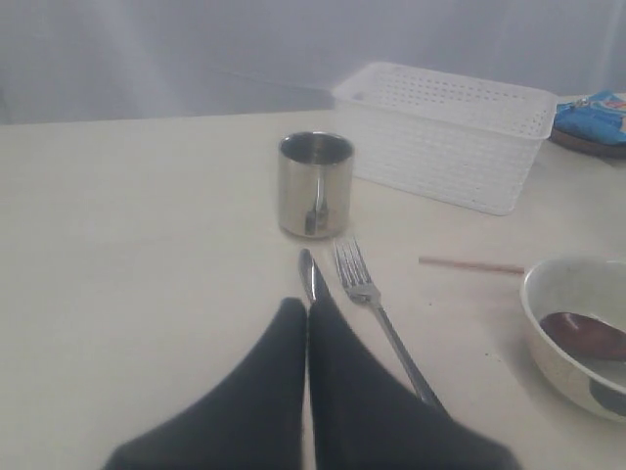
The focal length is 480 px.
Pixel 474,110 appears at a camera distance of 60cm.
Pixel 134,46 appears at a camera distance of 73cm.
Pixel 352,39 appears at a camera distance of 81cm.
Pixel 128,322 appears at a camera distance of 36cm.
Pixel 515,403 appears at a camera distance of 31cm.
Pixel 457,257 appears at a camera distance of 44cm.
